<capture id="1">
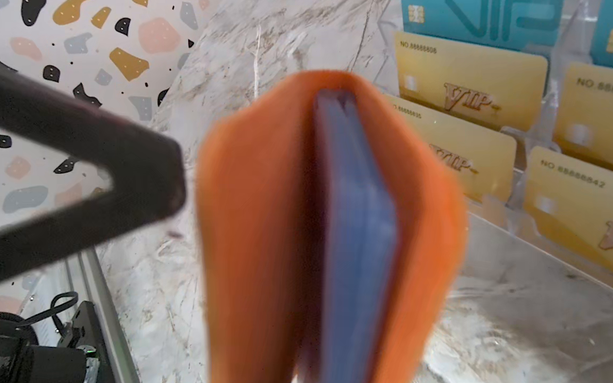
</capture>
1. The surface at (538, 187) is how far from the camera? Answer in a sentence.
From the lens, the surface at (538, 187) is about 15.7 centimeters away.
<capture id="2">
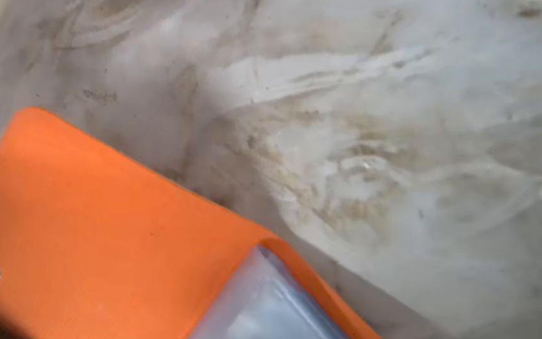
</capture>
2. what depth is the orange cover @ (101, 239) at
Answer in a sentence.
The range from the camera to the orange cover @ (101, 239) is 11.2 centimeters.
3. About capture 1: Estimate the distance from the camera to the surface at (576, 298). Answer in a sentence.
Relative to the camera, the surface at (576, 298) sits at a depth of 15.9 centimeters.
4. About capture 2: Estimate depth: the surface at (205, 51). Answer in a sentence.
The surface at (205, 51) sits 14.4 centimeters from the camera.
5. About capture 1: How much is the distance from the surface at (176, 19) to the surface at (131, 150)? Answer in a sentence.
distance from the surface at (176, 19) to the surface at (131, 150) is roughly 62.4 centimeters
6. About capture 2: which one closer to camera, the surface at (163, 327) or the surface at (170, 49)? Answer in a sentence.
Checking the surface at (163, 327) against the surface at (170, 49), the one with less depth is the surface at (163, 327).
